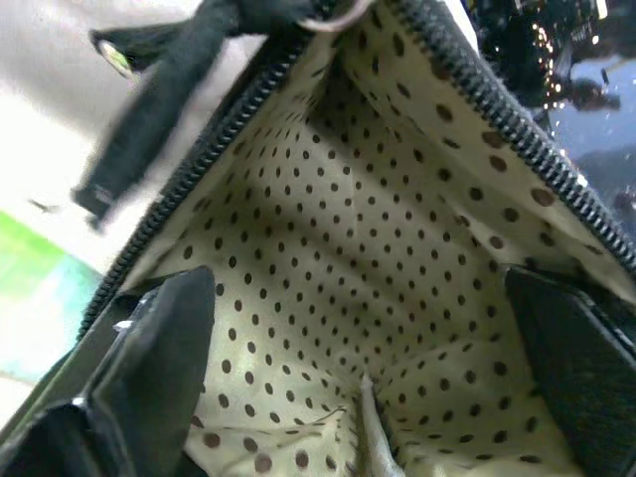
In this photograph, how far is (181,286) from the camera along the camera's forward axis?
77 mm

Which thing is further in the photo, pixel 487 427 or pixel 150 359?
pixel 487 427

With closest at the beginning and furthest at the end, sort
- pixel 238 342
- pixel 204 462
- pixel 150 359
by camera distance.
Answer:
pixel 150 359
pixel 204 462
pixel 238 342

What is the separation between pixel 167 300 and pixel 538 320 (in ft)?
0.24

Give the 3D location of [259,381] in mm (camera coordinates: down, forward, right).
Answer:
(43, 120, -17)

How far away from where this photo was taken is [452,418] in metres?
0.11

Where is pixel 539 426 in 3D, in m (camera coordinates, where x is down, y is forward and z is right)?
(0.039, 0.083, 0.048)

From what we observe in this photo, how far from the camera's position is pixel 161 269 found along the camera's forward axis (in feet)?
0.29

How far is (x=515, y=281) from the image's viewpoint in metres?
0.09

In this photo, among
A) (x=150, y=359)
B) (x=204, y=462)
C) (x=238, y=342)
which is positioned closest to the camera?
(x=150, y=359)

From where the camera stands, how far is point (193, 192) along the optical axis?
0.230 ft

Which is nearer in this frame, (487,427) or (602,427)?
(602,427)

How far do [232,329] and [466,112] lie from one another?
0.09 metres

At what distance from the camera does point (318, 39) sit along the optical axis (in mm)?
62

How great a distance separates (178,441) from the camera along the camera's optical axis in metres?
0.07

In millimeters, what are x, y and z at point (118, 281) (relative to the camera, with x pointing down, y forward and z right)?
(8, 74, -38)

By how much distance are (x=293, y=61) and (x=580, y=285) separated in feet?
0.23

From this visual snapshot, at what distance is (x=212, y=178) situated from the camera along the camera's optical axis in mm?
73

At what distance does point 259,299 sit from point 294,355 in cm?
2.5

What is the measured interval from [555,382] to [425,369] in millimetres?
55

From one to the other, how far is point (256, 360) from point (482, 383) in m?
0.07

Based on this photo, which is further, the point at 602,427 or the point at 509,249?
the point at 509,249

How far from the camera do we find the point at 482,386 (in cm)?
10.3
